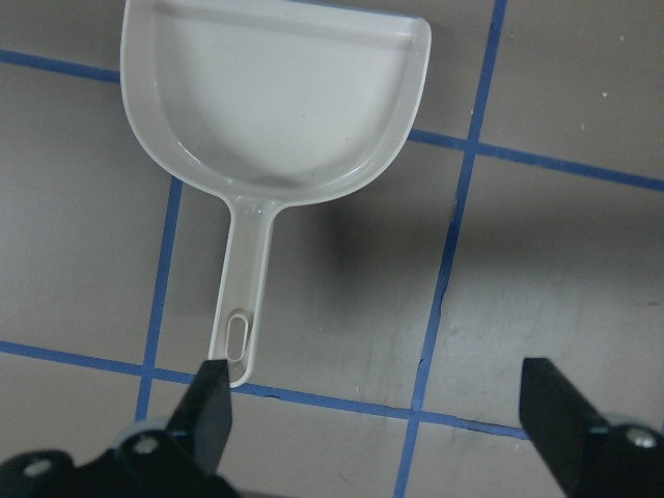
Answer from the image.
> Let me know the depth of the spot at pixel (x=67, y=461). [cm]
about 9.4 centimetres
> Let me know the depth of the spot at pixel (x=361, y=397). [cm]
about 42.7 centimetres
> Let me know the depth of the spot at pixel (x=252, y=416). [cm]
about 42.3 centimetres
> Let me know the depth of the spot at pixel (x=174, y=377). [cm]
about 41.6 centimetres
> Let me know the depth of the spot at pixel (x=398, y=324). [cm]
about 42.2 centimetres
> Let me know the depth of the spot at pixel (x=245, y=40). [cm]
about 38.9 centimetres
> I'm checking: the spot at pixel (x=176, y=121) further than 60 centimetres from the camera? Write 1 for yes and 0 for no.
0
